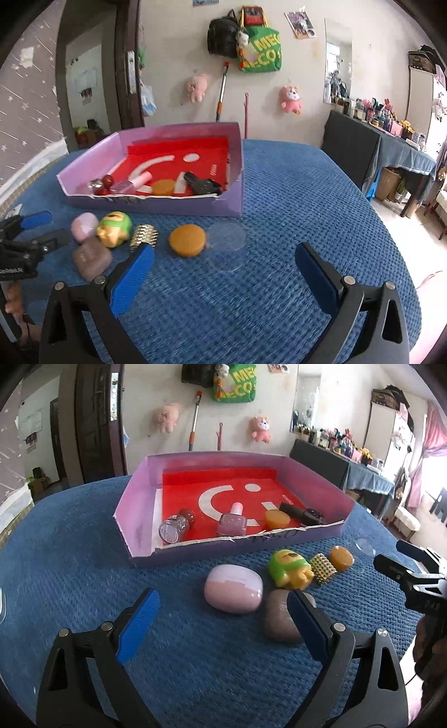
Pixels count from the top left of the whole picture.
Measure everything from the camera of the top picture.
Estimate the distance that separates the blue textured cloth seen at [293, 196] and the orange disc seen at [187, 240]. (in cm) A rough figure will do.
Roughly 17cm.
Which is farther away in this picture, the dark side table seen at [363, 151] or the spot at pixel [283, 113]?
The spot at pixel [283, 113] lies farther out.
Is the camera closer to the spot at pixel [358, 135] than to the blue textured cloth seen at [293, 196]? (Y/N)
N
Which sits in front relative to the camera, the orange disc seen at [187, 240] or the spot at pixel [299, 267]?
the spot at pixel [299, 267]
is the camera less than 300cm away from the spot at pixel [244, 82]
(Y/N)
Y
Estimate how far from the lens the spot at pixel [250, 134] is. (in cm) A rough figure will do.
About 140cm from the camera.
